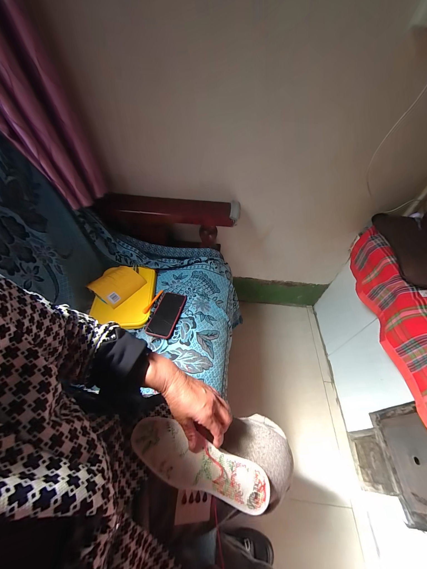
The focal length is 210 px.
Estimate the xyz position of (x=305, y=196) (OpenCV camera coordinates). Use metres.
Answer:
(0.340, -0.328, 0.765)

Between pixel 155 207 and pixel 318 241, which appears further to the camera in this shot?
pixel 318 241

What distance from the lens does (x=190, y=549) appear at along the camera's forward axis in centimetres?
35.0

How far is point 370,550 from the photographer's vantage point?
0.637 meters

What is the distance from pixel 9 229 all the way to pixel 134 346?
0.470 m

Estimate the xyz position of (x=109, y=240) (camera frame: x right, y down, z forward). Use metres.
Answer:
(-0.367, -0.157, 0.731)

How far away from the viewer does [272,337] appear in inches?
43.00

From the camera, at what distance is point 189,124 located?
60.8 cm

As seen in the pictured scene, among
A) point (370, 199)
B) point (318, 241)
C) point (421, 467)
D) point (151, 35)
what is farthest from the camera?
point (318, 241)

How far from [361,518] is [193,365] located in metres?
0.811

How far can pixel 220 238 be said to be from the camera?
3.044ft

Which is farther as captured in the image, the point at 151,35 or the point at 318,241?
the point at 318,241

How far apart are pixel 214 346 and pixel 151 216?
496 millimetres

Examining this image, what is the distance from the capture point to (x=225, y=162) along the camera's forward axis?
0.835 metres

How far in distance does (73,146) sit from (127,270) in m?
0.386

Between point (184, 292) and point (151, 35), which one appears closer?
point (151, 35)

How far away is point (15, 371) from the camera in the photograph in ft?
0.571

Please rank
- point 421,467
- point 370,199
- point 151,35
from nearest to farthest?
point 151,35, point 421,467, point 370,199

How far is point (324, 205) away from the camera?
78.7 cm

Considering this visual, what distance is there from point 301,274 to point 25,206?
1070mm

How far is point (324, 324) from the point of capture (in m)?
1.119

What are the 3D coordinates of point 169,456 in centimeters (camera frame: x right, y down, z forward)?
(-7.0, 27.6, 33.1)

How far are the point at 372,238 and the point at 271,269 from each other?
41.5cm
